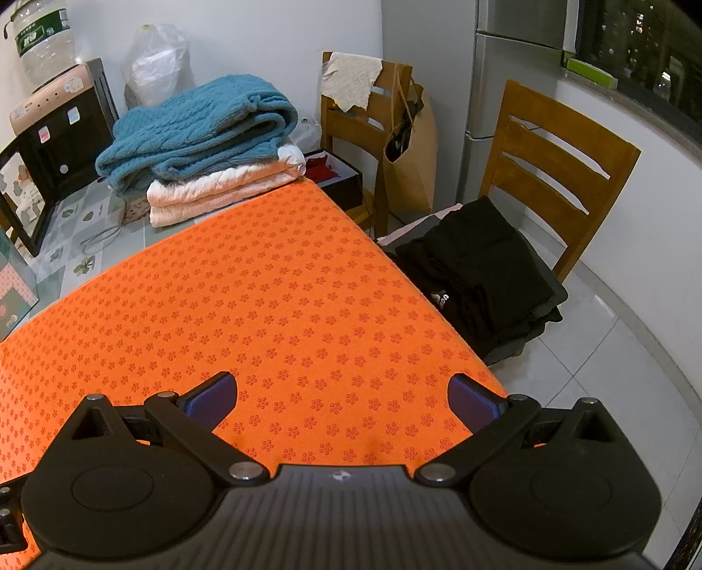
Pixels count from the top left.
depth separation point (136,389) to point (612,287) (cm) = 89.5
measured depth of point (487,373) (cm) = 30.8
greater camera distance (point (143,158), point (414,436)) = point (143,158)
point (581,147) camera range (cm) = 58.1
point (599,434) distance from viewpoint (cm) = 6.3
